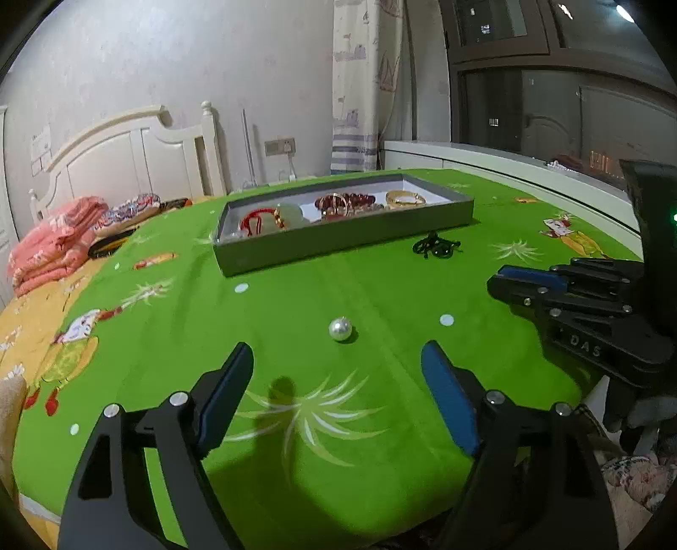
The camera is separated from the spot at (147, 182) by 113.0cm.
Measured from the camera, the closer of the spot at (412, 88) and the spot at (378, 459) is the spot at (378, 459).
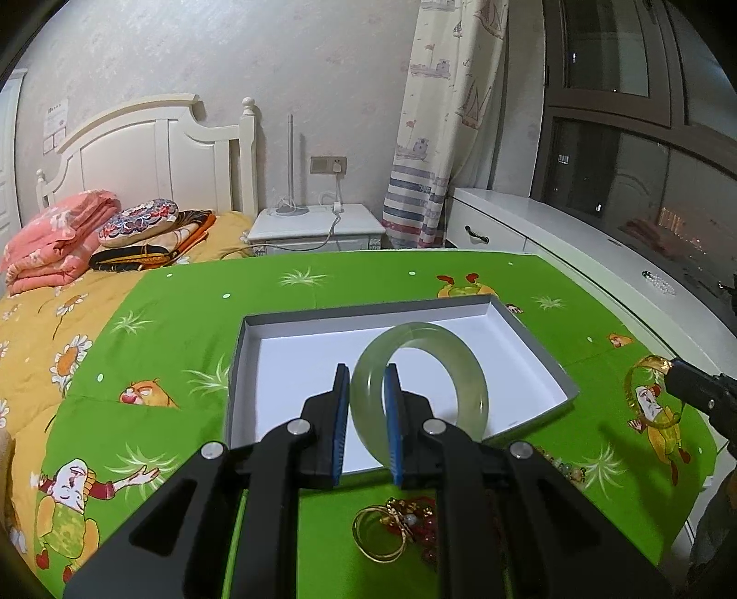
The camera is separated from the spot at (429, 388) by 24.3cm.
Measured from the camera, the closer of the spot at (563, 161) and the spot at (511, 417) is the spot at (511, 417).
